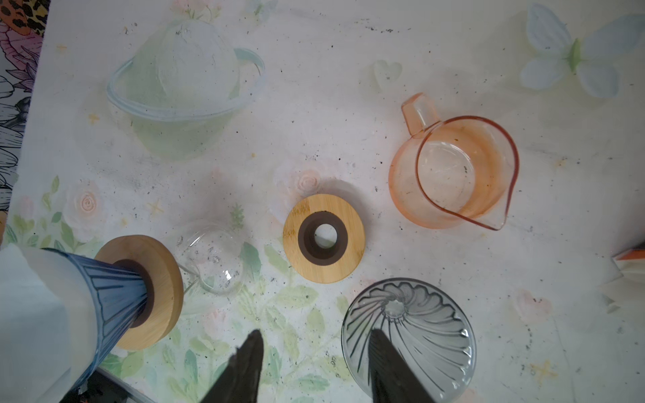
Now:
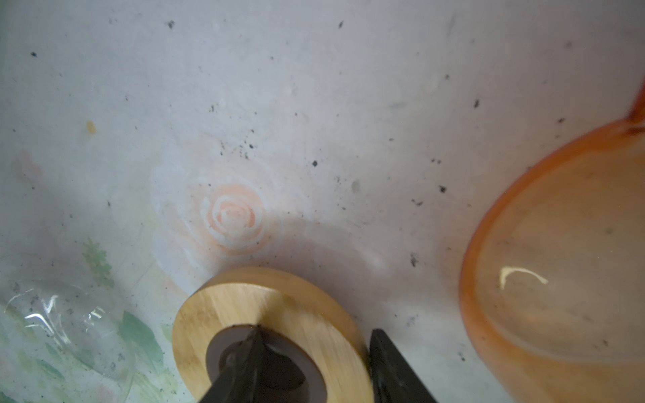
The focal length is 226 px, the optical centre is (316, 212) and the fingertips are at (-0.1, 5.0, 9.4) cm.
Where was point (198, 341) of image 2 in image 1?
[297, 222]
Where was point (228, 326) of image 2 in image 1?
[312, 212]
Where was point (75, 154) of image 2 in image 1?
[241, 166]
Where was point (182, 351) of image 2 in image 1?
[288, 228]
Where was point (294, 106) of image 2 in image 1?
[332, 142]
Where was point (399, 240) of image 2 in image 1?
[370, 182]
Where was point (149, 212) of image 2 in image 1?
[271, 186]
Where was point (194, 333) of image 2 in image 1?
[297, 218]
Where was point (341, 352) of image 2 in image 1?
[354, 211]
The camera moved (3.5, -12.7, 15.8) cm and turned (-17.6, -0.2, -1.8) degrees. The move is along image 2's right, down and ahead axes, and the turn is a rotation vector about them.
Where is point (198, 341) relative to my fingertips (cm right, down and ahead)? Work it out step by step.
Same point in image 1: (297, 222)
Lens distortion: small
Corrected for the turn = (297, 222) rotated by (17.6, 0.2, 1.8) degrees = (298, 151)
Shift in y = 151 − 341 = -190 px
Pixels from centre = 151 − 212 = -61 px
Depth = (focal length × move down − pixels from centre × move ahead) / shift = (226 × (-12.7) − (-61) × 15.8) / (-190) = (-2870.2 − (-963.8)) / (-190) = -1906.4 / (-190) = 10.0 cm
Right of the camera ≈ -5.2 cm
Down from the camera ≈ 5.3 cm
Offset = (right, down, depth) − fingertips = (-5.2, 5.3, 10.0) − (-0.1, 5.0, 9.4) = (-5.1, 0.3, 0.6) cm
Between the fingers? no
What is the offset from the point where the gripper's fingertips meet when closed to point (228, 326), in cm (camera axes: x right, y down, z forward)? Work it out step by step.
Same point in image 1: (312, 212)
Lens distortion: small
Corrected for the turn = (312, 212) rotated by (17.6, 0.2, 1.8) degrees = (314, 140)
Shift in y = 140 − 326 = -186 px
Pixels from centre = 140 − 212 = -72 px
Depth = (focal length × move down − pixels from centre × move ahead) / shift = (226 × (-12.7) − (-72) × 15.8) / (-186) = (-2870.2 − (-1137.6)) / (-186) = -1732.6 / (-186) = 9.3 cm
Right of the camera ≈ -3.6 cm
Down from the camera ≈ 4.3 cm
Offset = (right, down, depth) − fingertips = (-3.6, 4.3, 9.3) − (-0.1, 5.0, 9.4) = (-3.5, -0.7, -0.1) cm
Between the fingers? maybe
